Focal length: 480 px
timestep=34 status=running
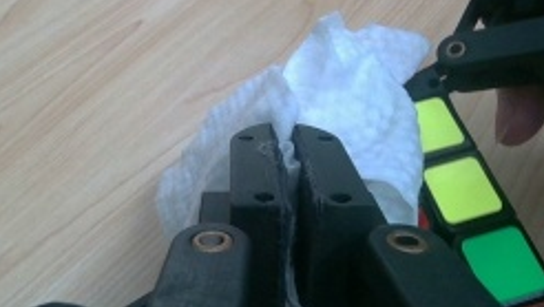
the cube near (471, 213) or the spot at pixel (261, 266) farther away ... the cube near (471, 213)
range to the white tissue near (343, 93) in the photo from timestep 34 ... 4 inches
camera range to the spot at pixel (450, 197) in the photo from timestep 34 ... 5 inches
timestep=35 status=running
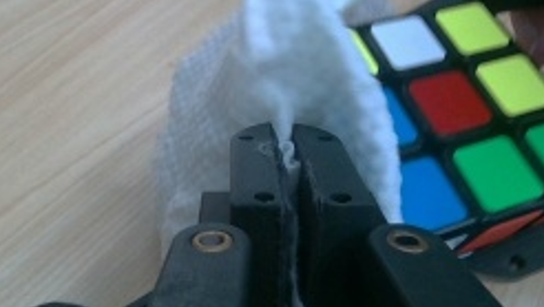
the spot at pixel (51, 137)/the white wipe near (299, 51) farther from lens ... the spot at pixel (51, 137)
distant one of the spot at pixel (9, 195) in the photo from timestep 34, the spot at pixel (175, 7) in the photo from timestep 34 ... the spot at pixel (175, 7) in the photo from timestep 34
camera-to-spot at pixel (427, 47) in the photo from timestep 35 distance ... 5 inches
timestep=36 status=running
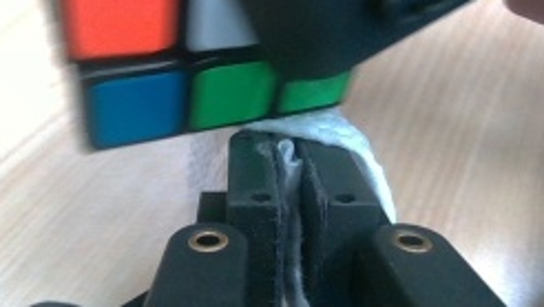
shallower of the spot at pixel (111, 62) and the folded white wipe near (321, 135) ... the spot at pixel (111, 62)
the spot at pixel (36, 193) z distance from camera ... 7 inches
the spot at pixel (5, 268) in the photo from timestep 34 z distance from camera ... 7 inches
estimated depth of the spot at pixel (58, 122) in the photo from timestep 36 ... 8 inches
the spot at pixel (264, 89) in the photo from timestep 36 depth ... 4 inches
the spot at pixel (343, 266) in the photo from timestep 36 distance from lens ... 3 inches
